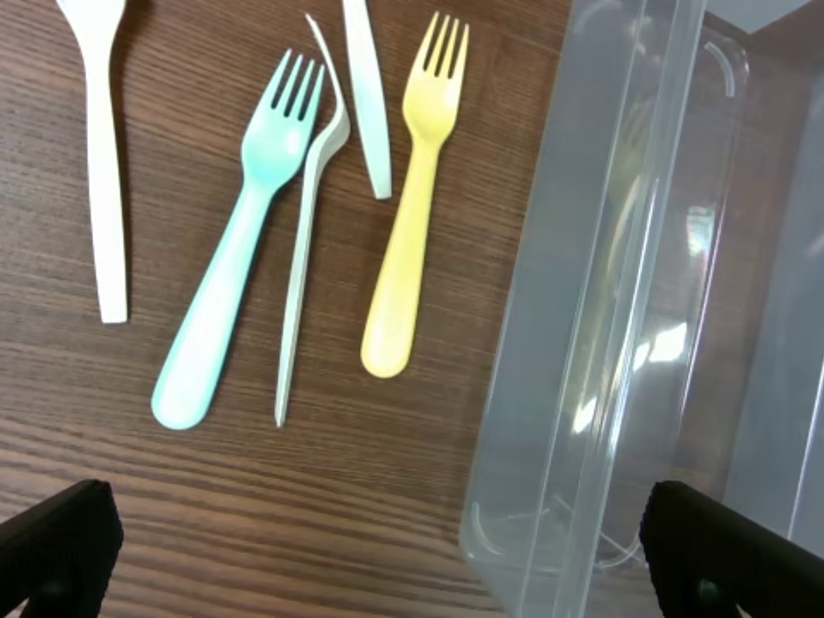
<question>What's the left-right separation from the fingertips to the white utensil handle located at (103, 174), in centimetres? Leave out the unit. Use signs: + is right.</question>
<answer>-10.9</answer>
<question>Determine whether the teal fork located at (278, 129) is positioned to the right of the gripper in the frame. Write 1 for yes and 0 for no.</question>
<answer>0</answer>
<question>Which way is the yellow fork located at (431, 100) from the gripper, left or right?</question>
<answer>right</answer>
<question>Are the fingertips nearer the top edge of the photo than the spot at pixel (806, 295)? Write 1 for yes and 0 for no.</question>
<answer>0</answer>
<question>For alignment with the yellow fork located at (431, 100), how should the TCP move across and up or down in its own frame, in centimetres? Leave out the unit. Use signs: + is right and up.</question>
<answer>2.1, 4.7</answer>
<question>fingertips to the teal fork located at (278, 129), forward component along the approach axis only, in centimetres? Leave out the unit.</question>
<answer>17.0</answer>
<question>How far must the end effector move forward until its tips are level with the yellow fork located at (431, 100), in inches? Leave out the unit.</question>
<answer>7.7</answer>
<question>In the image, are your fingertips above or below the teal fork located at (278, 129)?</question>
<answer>below</answer>
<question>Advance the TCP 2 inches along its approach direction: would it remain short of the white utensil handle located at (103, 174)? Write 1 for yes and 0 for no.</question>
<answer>1</answer>
